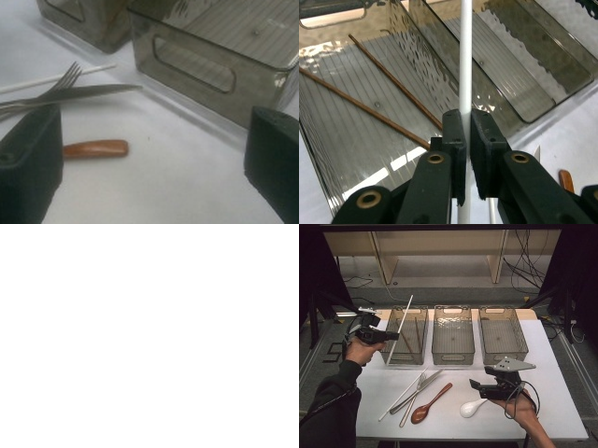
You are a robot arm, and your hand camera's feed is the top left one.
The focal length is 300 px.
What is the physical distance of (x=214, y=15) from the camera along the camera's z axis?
14.94 inches

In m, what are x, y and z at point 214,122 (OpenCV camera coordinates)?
(0.058, 0.010, 0.275)

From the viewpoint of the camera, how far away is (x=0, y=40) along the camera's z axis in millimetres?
384

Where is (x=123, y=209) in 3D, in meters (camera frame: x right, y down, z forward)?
(-0.021, 0.075, 0.228)

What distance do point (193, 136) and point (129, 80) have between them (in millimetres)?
97

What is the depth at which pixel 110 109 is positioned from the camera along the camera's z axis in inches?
11.54

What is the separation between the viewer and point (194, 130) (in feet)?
0.888

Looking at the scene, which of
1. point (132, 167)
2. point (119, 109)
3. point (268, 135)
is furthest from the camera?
point (119, 109)

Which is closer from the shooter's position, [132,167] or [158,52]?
[132,167]

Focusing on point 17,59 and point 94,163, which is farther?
point 17,59

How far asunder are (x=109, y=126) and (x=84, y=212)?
83 millimetres

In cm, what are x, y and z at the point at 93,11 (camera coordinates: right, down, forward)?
(-6.0, -10.7, 30.8)

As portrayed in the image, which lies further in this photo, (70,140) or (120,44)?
(120,44)

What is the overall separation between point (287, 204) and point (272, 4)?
365 mm

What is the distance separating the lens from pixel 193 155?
0.836 ft

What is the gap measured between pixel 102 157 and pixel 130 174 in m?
0.030

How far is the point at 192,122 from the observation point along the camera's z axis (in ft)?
0.908

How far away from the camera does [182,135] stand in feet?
0.881

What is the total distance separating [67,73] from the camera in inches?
12.33

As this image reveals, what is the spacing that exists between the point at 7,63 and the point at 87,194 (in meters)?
0.213

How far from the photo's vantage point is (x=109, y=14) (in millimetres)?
312

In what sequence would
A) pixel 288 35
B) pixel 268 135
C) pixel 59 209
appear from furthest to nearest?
pixel 288 35
pixel 59 209
pixel 268 135

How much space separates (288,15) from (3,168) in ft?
1.282
